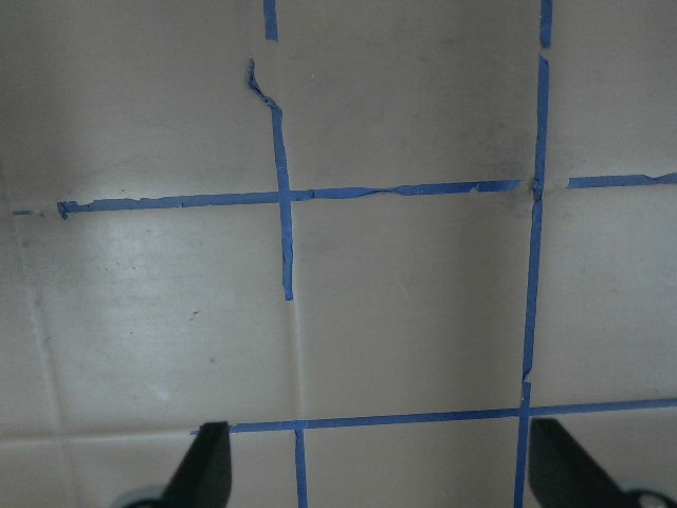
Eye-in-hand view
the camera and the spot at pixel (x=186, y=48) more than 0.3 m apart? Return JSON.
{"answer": true}
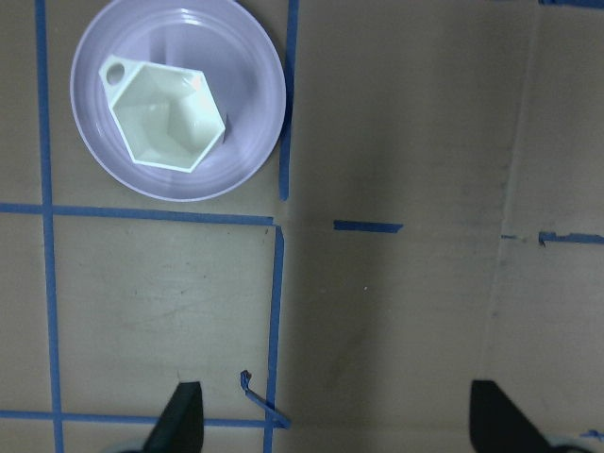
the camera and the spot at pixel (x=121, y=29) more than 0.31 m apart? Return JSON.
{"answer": true}
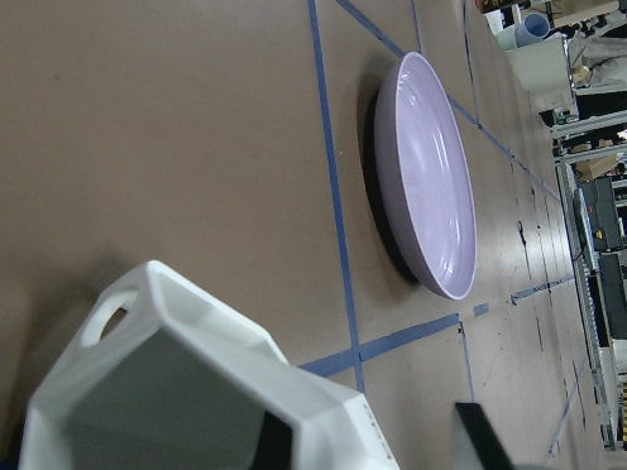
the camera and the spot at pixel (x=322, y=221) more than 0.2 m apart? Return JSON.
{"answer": true}
